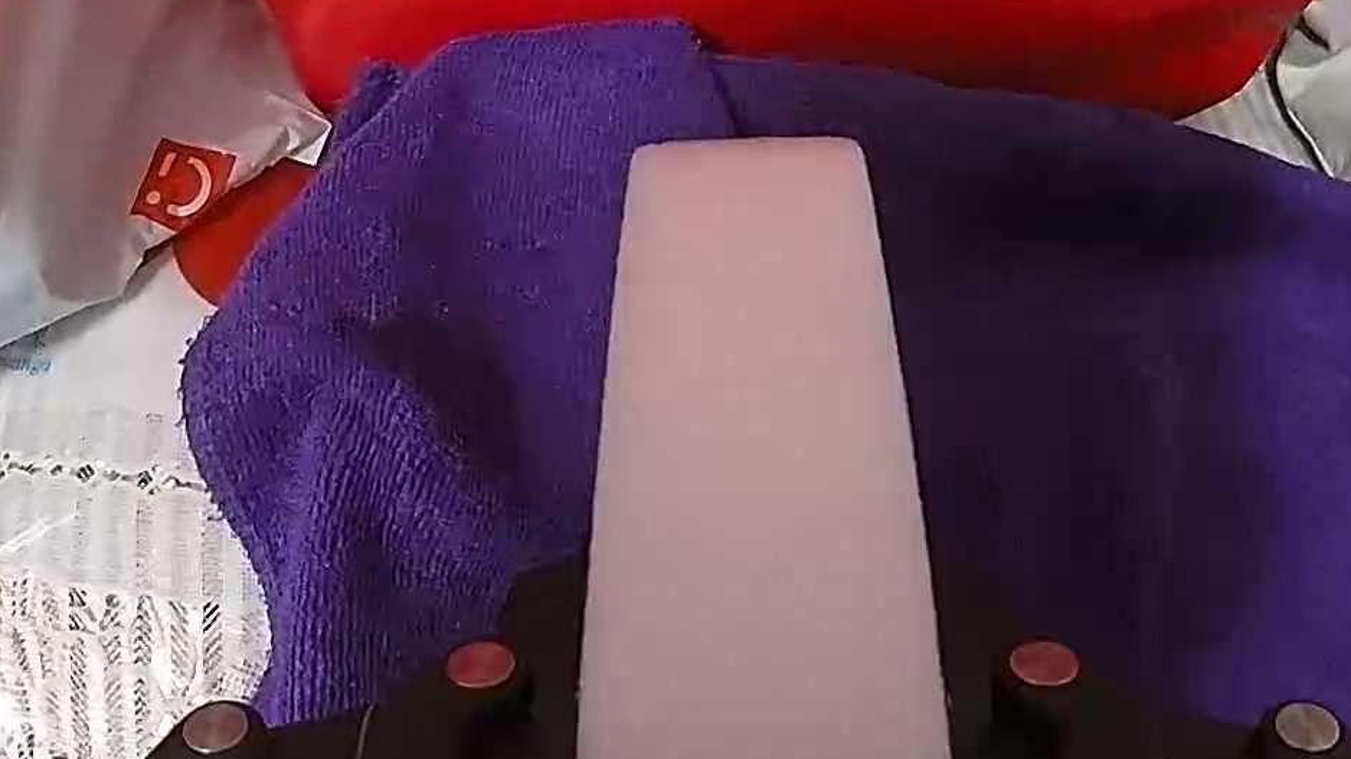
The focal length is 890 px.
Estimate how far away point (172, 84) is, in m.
0.154
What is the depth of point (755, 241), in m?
0.098
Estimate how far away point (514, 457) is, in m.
0.135
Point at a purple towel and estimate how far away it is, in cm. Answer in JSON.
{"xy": [1183, 353], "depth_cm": 18.3}
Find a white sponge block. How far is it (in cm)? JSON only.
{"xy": [758, 658], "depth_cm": 6.7}
